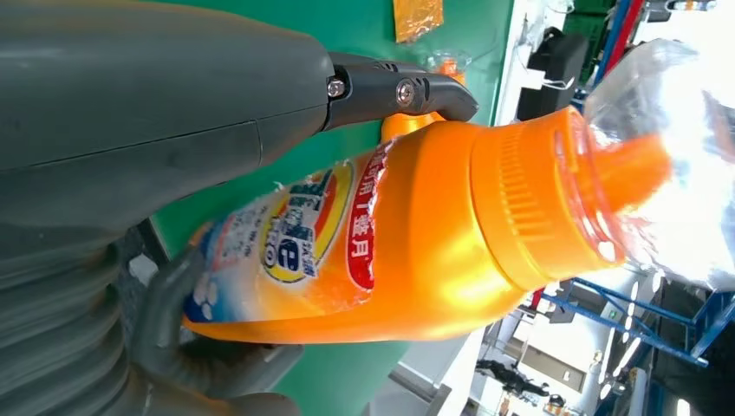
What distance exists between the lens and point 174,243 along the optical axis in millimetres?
325
